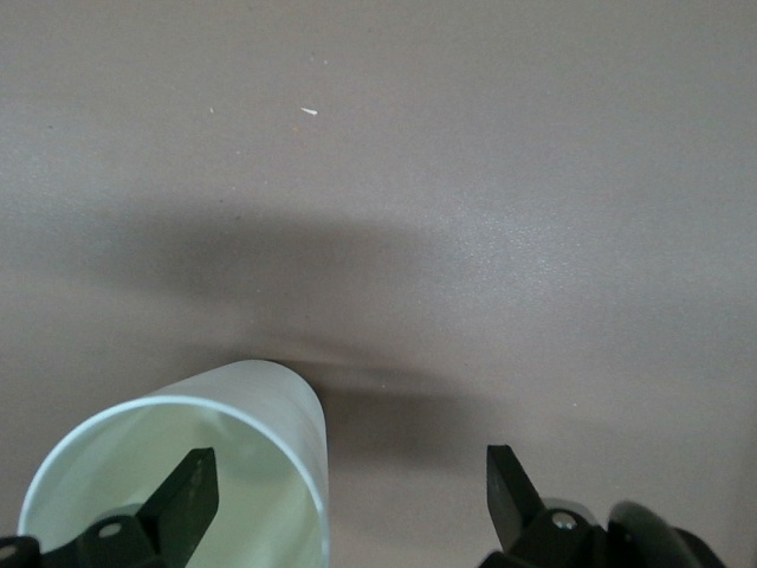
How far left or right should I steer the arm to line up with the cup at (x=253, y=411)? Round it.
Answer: Left: 2 centimetres
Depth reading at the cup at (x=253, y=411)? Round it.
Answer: 11 centimetres
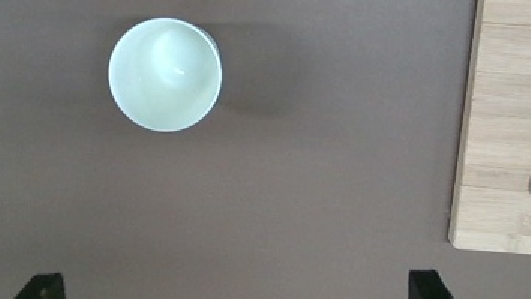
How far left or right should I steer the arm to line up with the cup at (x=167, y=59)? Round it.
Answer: Left: 7 centimetres
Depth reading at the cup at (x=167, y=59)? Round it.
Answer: 46 centimetres
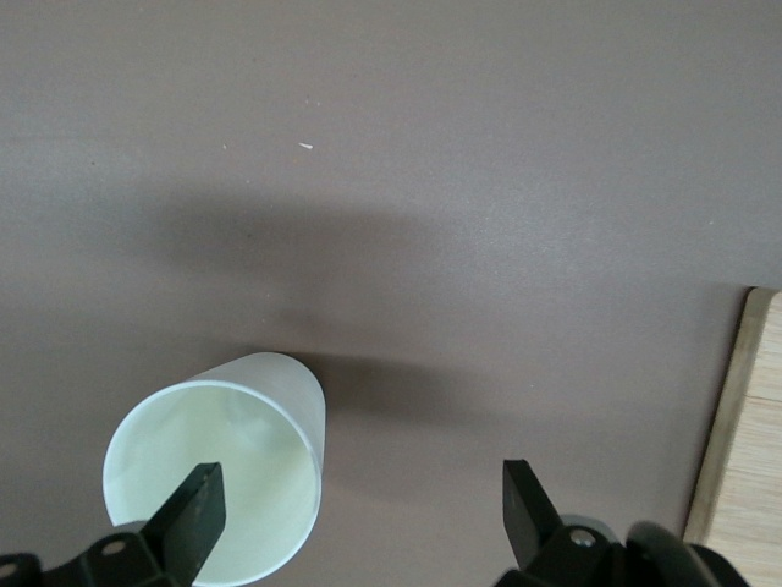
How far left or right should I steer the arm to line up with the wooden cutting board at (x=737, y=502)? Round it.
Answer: Right: 18 centimetres
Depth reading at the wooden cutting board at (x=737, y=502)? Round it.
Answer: 23 centimetres
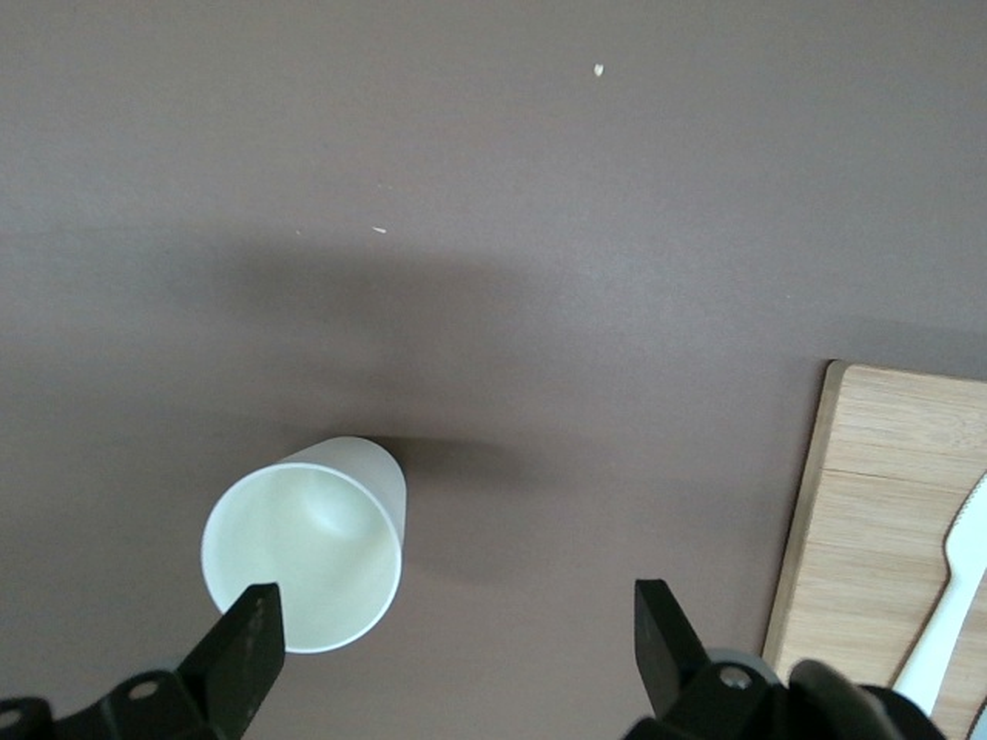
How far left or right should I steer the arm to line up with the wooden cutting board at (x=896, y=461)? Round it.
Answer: Right: 20 centimetres
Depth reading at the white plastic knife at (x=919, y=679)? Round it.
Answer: 30 centimetres
